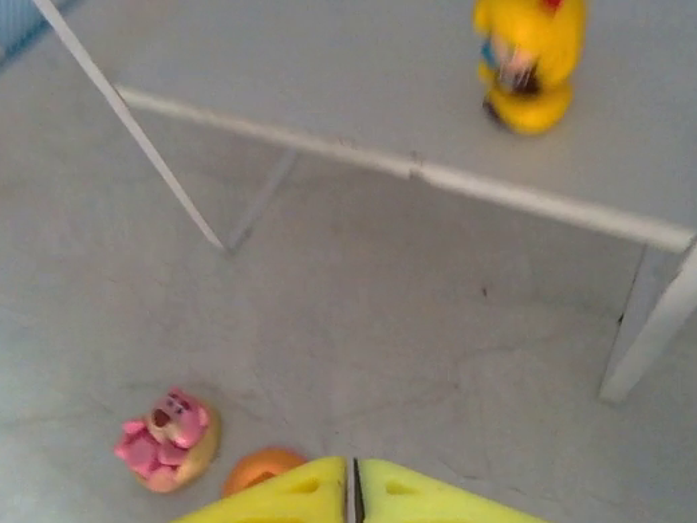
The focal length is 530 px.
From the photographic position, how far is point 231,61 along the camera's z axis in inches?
10.56

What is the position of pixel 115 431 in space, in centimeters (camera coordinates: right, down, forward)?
(-15.8, 11.5, 35.0)

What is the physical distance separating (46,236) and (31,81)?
24.5 centimetres

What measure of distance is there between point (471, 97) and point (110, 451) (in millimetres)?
311

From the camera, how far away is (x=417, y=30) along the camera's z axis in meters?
0.252

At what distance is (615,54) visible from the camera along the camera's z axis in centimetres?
21.9

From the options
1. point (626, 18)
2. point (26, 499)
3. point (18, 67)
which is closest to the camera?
point (626, 18)

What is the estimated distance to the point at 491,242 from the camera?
14.65 inches

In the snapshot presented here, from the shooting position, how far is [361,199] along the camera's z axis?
1.362ft

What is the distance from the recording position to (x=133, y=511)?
31.8cm

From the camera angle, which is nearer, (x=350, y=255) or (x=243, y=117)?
(x=243, y=117)

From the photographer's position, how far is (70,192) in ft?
1.596

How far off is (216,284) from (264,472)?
15.3 cm

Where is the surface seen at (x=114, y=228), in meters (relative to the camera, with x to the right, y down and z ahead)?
(-0.201, -0.028, 0.450)

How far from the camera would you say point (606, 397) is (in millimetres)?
297

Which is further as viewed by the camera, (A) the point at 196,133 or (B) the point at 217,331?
(A) the point at 196,133

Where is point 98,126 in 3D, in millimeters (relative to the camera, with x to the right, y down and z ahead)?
(-251, -135, 530)

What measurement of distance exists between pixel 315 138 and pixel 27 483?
0.305 m

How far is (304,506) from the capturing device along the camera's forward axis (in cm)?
7.1

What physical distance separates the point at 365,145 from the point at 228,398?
20.7 cm

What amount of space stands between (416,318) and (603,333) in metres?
0.116

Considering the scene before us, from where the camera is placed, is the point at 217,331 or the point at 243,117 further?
the point at 217,331

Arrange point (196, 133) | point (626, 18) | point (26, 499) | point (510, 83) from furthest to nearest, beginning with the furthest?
point (196, 133), point (26, 499), point (626, 18), point (510, 83)
